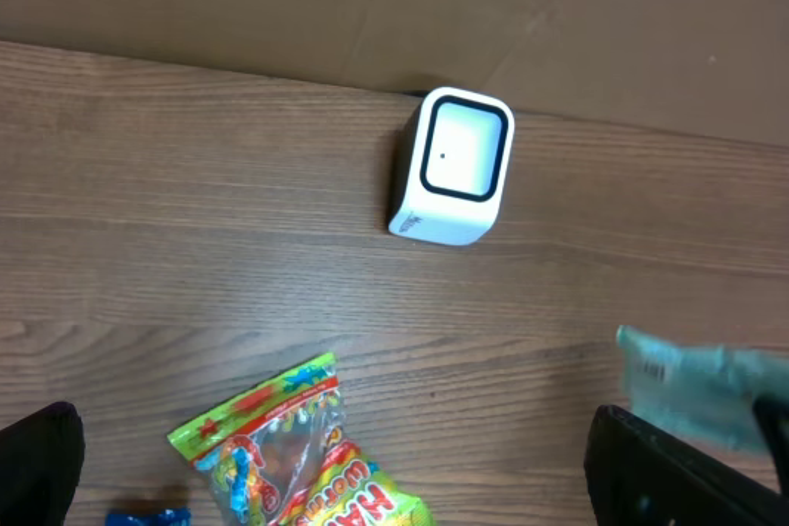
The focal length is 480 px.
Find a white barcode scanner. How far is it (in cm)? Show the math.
Pixel: (452, 157)
Opposite edges: (435, 241), (466, 91)
Span in the image = sqrt((466 - 435)**2 + (241 - 91)**2) = 153 px
Actual span ~ 13.6 cm
Depth = focal length * actual span / span in the image = 480 * 13.6 / 153 = 42.7 cm
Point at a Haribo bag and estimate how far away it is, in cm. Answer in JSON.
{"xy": [291, 475], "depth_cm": 36.0}
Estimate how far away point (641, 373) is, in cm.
37.2
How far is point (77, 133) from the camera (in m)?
0.43
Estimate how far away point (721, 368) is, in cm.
33.7
